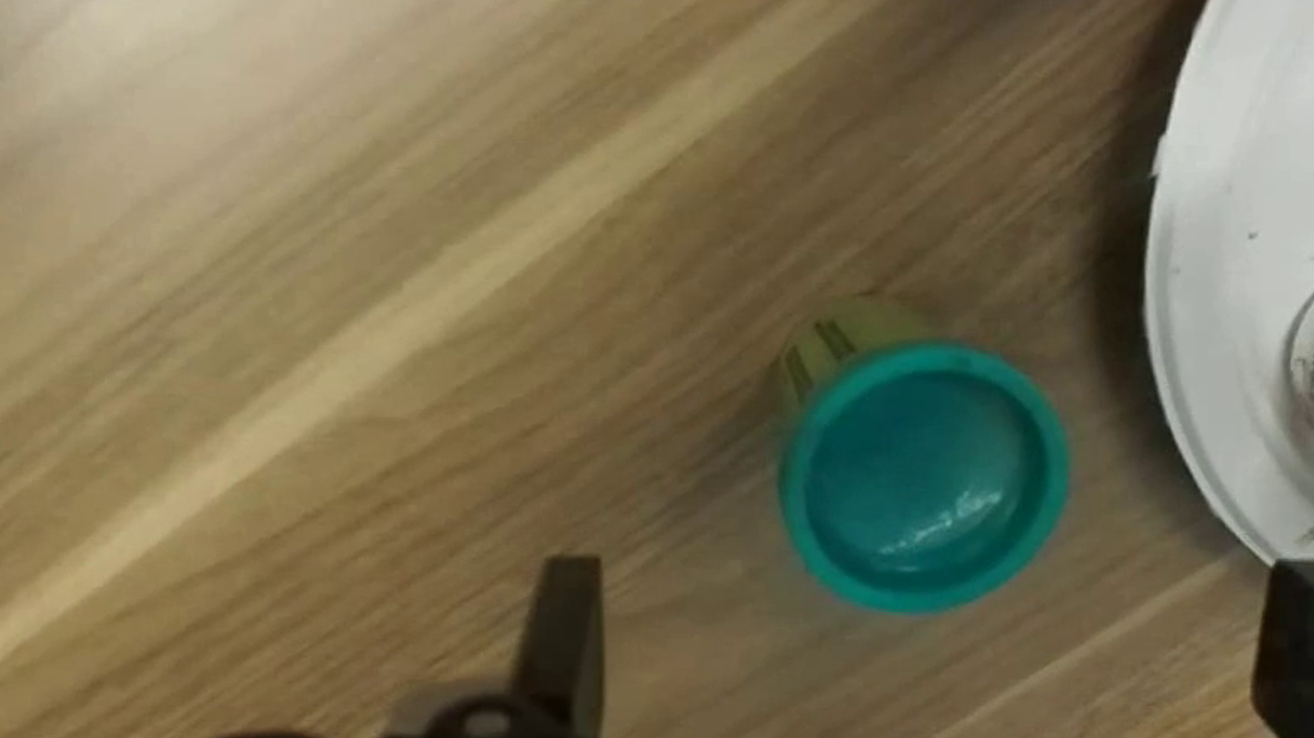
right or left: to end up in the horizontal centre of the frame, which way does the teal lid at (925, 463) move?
left
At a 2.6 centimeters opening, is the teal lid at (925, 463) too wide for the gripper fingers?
yes
